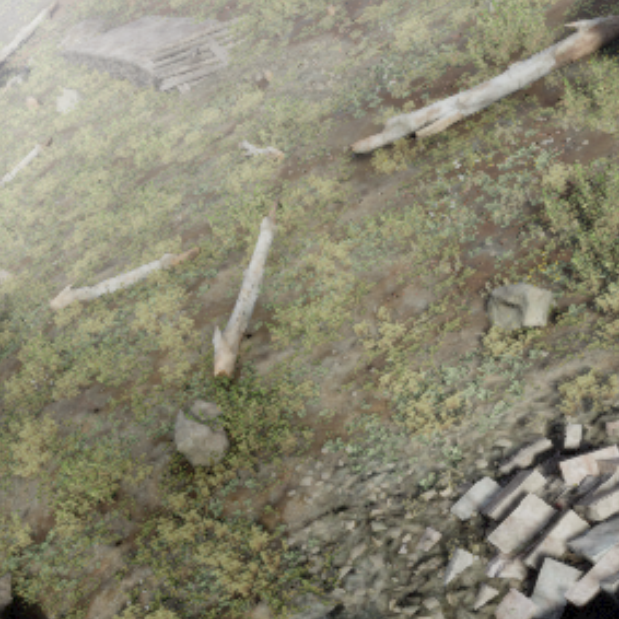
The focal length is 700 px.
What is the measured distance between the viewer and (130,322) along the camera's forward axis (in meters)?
15.0

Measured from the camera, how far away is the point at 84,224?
20923mm

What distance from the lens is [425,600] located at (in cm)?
722

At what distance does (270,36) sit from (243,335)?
17.3 metres

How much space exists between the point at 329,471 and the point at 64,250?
13.4 metres

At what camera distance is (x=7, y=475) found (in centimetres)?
1251

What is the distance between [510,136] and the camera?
1480 cm

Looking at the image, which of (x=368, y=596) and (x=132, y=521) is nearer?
(x=368, y=596)

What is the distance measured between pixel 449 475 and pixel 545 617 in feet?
8.41

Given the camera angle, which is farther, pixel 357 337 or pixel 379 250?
pixel 379 250

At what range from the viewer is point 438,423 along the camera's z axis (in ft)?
32.2

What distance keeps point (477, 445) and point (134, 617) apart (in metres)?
5.18

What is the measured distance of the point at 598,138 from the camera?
45.6ft

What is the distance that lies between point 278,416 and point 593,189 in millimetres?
6333

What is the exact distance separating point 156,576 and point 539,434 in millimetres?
5582

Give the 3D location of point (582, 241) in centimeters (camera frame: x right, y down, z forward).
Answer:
(415, -88, 1171)

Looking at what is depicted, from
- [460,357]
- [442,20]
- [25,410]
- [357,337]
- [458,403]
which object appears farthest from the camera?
[442,20]

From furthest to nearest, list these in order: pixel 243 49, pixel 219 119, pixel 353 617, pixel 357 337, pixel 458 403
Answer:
1. pixel 243 49
2. pixel 219 119
3. pixel 357 337
4. pixel 458 403
5. pixel 353 617

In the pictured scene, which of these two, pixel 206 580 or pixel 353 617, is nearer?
pixel 353 617

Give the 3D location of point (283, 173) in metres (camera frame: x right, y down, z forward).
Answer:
(-0.67, -2.86, 16.89)

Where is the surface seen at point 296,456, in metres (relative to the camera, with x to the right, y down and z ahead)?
(-0.21, 2.29, 10.57)

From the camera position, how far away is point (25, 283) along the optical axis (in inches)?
753

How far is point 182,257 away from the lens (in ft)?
50.9
